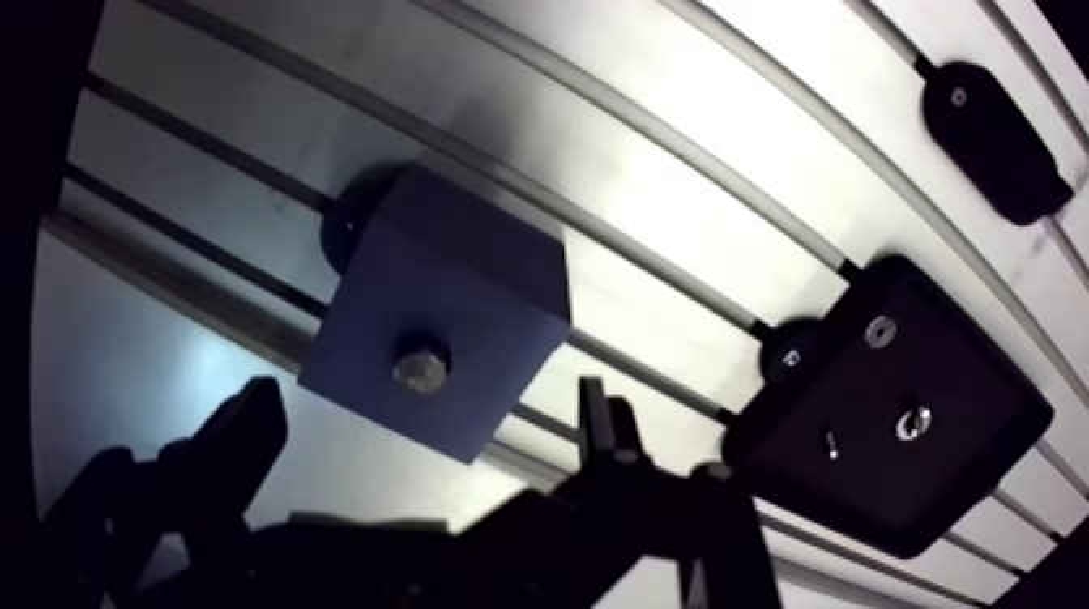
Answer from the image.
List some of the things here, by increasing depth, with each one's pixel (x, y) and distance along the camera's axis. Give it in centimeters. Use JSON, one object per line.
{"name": "blue box", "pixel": [436, 258], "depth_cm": 19.5}
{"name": "silver metal bolt", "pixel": [423, 371], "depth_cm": 20.3}
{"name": "small metal screw", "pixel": [880, 332], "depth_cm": 28.3}
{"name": "small metal screw", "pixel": [914, 423], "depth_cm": 31.1}

